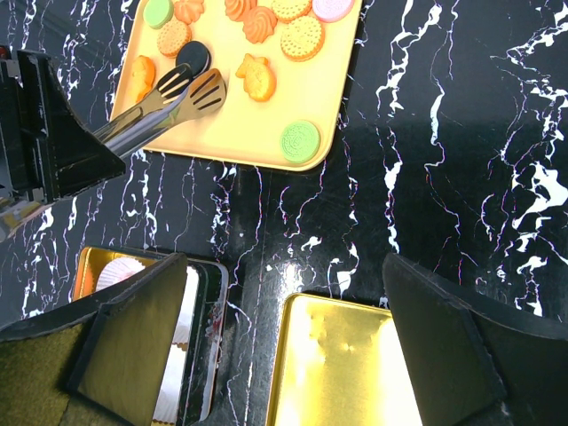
The position of the orange fish-shaped cookie located at (259, 77), relative to the gold tin located at (340, 367) in the camera's left/right, up/down and forward/back directions, is 80 millimetres to the left, 294 millimetres up and 46 millimetres forward.
direction to move the gold tin located at (340, 367) to reach the round black cookie located at (193, 53), left or right: left
Along the image's vertical axis, the gold tin located at (340, 367) is displaced from the round black cookie located at (193, 53) in this direction: down.
